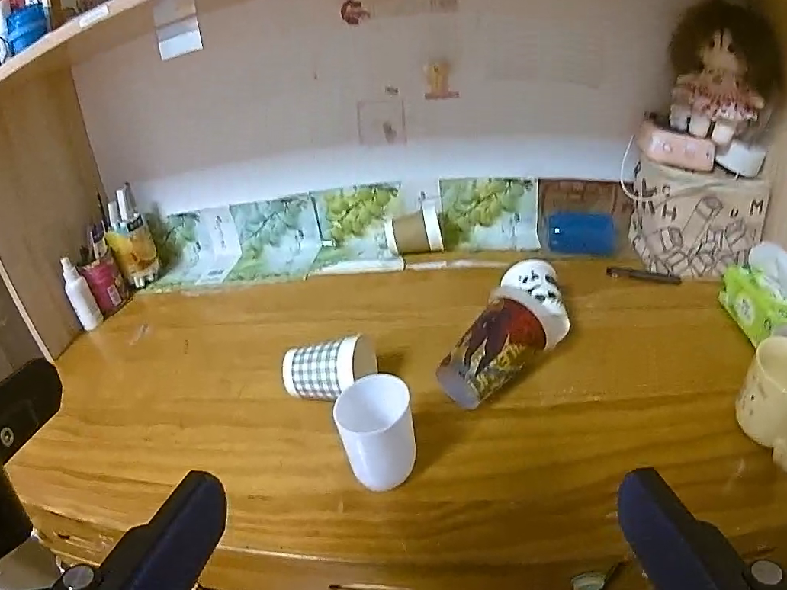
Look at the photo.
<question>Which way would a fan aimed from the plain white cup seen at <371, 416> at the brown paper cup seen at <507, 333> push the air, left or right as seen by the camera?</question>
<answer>Right.</answer>
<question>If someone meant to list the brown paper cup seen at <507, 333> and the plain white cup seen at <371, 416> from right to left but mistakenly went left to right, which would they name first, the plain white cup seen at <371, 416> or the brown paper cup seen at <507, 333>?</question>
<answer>The plain white cup.</answer>
